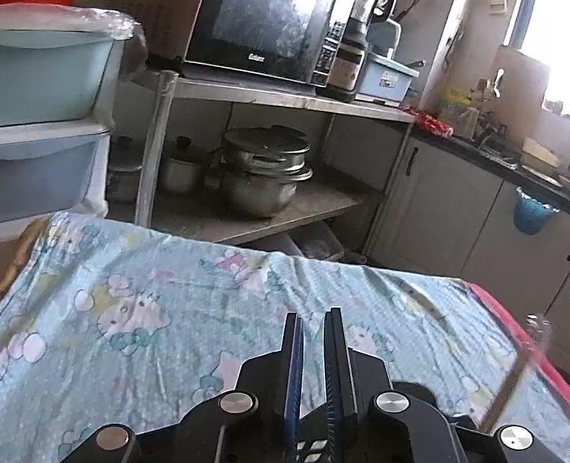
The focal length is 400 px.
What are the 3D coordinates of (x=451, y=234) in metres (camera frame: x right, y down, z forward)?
(0.662, 0.011, 1.488)

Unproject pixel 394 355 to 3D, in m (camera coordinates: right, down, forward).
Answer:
(0.136, 0.155, 0.467)

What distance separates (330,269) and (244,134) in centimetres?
56.8

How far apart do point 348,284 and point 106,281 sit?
348 millimetres

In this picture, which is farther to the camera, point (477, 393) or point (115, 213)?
point (115, 213)

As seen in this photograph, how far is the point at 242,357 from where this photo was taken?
1.321ft

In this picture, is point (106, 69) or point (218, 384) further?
point (106, 69)

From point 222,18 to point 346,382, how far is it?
2.288ft

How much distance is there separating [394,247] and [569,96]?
1.232 metres

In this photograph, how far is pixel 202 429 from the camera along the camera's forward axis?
69mm

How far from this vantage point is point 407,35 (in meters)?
1.647

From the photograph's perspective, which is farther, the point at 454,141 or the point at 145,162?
the point at 454,141

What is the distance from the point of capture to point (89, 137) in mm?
558

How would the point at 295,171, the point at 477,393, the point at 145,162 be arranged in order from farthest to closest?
the point at 295,171 > the point at 145,162 > the point at 477,393

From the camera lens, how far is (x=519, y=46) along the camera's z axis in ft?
5.467

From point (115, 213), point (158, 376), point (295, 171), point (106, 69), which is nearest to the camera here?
point (158, 376)

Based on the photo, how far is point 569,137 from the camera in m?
1.544

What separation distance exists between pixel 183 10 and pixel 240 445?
69.3 centimetres

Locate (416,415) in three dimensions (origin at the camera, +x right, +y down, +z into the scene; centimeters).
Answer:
(2.6, 3.7, 7.1)

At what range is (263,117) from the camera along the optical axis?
1.371 m

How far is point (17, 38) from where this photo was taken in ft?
1.256

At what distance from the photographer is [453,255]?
4.919 feet

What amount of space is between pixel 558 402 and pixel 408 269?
1.206 meters
